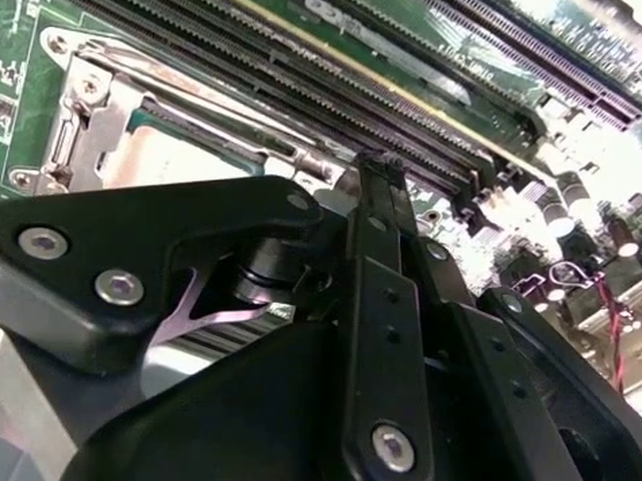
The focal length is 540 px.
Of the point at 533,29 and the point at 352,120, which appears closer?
the point at 533,29

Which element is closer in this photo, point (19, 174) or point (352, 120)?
point (352, 120)

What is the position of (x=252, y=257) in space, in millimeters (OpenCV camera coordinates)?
(-14, 3, 108)

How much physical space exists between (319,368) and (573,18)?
0.11m

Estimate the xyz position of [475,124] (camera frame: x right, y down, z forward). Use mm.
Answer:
(42, -32, 144)

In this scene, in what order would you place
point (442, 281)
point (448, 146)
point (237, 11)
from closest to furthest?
point (442, 281), point (237, 11), point (448, 146)

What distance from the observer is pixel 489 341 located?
9.2 cm

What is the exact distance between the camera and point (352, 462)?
61 mm

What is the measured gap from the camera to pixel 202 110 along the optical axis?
0.16 metres

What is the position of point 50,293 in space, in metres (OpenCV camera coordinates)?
(-0.034, 0.007, 0.068)

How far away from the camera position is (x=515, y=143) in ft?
0.45

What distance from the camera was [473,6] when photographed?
0.12 meters

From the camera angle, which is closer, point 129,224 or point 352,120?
point 129,224

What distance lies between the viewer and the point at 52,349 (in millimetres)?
71

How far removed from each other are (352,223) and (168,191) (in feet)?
0.14

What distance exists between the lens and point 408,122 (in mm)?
155

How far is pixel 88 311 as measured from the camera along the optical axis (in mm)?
68

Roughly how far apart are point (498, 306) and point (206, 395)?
72 millimetres

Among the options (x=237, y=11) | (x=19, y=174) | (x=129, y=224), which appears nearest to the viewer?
(x=129, y=224)

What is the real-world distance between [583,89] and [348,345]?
10.5 centimetres

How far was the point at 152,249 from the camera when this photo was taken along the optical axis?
0.270 ft

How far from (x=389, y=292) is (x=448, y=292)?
22 mm

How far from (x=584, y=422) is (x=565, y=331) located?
0.10 m
